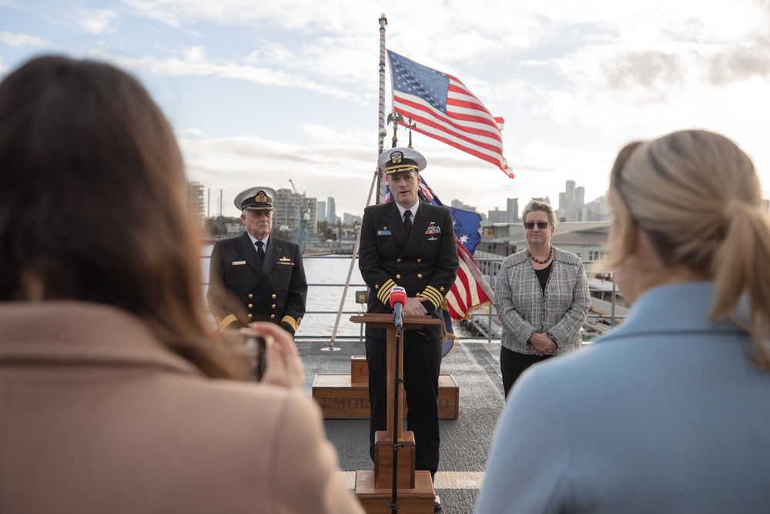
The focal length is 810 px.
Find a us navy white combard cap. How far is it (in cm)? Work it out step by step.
Position in the image: (401, 160)
Opposite edges: (377, 161), (426, 160)
Size in pixels = √((426 − 377)² + (161 − 160)²) = 49 px
True size ≈ 29.1 cm
Depth = focal length × true size / size in pixels = 810 × 29.1 / 49 = 481.0 cm
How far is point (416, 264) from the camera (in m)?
4.733
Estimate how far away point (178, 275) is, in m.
2.028
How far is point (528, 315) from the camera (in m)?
4.640
